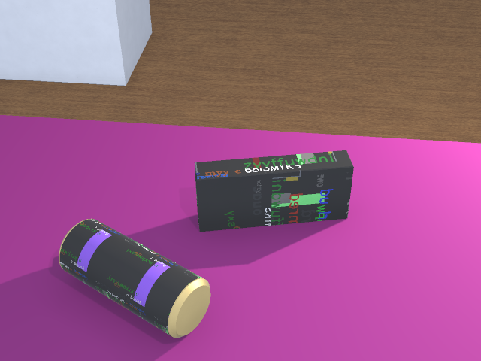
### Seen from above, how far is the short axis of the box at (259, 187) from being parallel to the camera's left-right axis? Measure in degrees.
83°

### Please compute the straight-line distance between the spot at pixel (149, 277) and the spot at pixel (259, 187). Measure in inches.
5.8 inches

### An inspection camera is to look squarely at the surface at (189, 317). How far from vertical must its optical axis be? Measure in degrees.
90°

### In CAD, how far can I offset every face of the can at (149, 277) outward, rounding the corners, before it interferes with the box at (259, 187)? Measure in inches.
2.8 inches

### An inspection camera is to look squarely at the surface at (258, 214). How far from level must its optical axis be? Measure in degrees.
0°

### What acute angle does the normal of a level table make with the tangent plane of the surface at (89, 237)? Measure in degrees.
79°

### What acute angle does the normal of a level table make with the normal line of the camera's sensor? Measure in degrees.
52°

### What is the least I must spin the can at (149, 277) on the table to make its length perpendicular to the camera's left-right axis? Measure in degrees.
54°

